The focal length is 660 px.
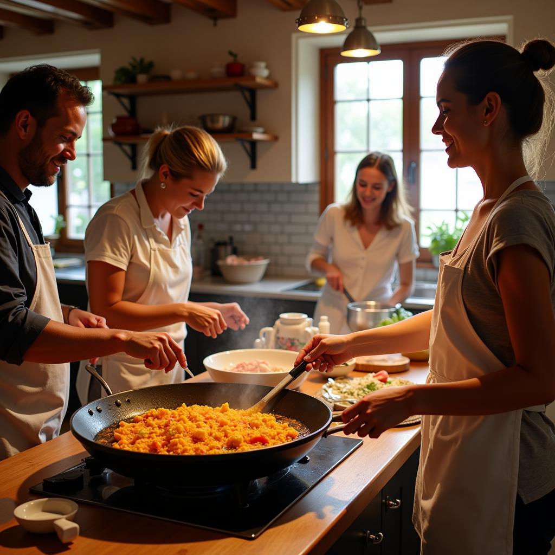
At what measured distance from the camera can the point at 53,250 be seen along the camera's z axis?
5.94 metres

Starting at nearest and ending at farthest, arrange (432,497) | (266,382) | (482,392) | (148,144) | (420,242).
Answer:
(482,392)
(432,497)
(266,382)
(148,144)
(420,242)

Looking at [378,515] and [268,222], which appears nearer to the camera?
[378,515]

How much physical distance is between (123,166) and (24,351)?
153 inches

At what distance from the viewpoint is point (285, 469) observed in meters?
1.58

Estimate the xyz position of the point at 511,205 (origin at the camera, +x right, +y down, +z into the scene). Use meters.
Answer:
(0.49, -0.15, 1.37)

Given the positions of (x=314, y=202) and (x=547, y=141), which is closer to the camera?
(x=547, y=141)

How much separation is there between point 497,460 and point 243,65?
3.63 meters

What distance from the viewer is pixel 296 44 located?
15.1 feet

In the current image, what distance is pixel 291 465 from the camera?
5.26ft

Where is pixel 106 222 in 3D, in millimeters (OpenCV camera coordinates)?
(-659, -212, 2535)

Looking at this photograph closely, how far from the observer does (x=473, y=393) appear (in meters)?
1.34

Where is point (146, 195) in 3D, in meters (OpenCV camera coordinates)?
(-0.54, -0.33, 2.69)

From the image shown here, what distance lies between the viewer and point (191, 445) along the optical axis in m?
1.45

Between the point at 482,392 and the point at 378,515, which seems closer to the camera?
the point at 482,392

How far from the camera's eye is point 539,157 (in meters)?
1.67

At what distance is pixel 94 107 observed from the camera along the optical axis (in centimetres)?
598

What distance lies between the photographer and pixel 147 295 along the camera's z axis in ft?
8.60

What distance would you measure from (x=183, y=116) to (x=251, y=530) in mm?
4112

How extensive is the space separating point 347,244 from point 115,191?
2742 mm

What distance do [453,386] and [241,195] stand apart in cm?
411

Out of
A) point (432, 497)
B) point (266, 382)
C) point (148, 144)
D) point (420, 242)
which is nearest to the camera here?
point (432, 497)

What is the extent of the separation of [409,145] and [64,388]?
11.4ft
